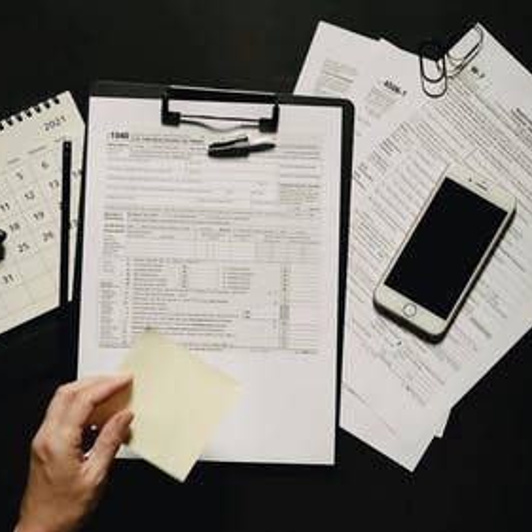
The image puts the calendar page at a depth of 0.944 m.
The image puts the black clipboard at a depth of 0.947 m.
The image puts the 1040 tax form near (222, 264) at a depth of 0.944 m.
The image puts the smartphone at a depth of 0.949 m.
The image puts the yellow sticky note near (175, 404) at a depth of 0.884 m.
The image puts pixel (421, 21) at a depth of 0.964 m.
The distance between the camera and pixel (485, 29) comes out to 0.965 m.
